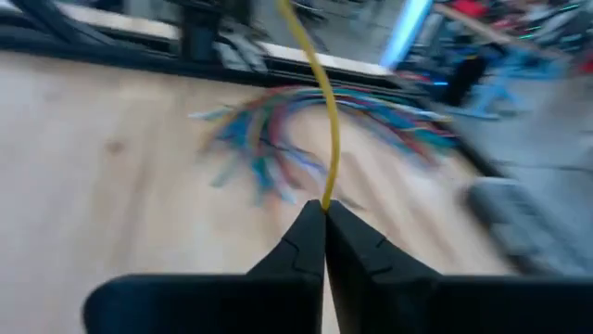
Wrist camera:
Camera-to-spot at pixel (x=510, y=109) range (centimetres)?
337.1 centimeters
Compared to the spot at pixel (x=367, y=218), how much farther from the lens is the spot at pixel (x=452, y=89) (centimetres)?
266.4 centimeters
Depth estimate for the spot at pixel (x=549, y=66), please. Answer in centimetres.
289.2 centimeters
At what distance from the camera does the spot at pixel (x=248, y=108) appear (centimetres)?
34.4 centimeters
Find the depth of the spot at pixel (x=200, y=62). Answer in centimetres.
38.2 centimeters
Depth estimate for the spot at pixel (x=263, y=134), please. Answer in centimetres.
31.5 centimeters
